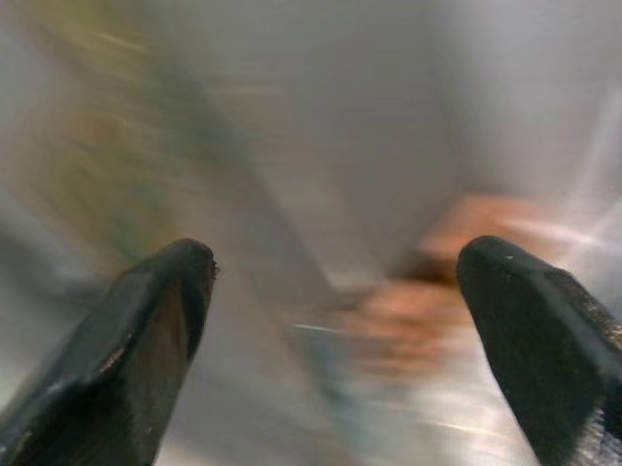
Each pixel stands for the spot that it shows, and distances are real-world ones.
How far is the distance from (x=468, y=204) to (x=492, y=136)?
0.484ft

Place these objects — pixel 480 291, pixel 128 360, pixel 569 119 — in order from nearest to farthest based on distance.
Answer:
pixel 128 360, pixel 480 291, pixel 569 119

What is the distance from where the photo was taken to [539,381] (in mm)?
71

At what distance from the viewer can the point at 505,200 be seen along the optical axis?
901 mm

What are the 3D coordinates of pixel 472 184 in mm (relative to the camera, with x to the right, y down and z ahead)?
(341, -93, 832)

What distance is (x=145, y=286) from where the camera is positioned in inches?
2.77

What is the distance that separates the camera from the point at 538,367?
71mm

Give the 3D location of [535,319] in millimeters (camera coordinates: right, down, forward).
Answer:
(41, 17, 72)

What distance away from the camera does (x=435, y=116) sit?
0.756m

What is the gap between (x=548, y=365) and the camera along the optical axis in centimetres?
6.9

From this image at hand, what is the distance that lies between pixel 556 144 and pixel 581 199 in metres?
0.130

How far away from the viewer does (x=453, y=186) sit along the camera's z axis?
0.811 meters

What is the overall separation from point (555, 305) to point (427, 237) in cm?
78.3

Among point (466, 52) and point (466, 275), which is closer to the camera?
point (466, 275)

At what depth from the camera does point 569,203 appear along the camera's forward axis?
32.44 inches

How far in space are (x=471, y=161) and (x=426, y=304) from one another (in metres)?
0.326

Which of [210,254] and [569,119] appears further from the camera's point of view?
[569,119]

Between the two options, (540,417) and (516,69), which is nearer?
(540,417)

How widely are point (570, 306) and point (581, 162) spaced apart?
0.845m

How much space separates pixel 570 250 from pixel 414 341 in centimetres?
41.2

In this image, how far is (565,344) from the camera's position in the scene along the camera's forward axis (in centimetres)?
6.4

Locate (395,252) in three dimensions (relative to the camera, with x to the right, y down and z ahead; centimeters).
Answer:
(16.9, 4.9, 80.0)

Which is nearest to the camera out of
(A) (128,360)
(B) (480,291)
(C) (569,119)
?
(A) (128,360)
